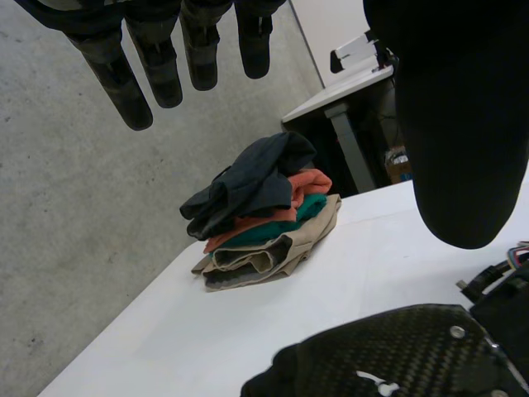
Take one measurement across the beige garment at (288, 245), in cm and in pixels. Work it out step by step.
True span ≈ 26.1 cm
Endpoints: (206, 285), (336, 223)
Span in pixels = sqrt((336 - 206)^2 + (285 - 223)^2) = 144 px
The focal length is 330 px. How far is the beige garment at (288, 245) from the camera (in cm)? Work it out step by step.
Distance from the camera = focal length * true span / span in pixels = 330 * 26.1 / 144 = 59.8 cm
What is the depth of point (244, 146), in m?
1.327
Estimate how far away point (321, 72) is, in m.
2.514
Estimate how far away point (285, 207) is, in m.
0.506
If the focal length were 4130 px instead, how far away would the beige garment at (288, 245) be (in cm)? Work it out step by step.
Distance from the camera = focal length * true span / span in pixels = 4130 * 26.1 / 144 = 748.6 cm
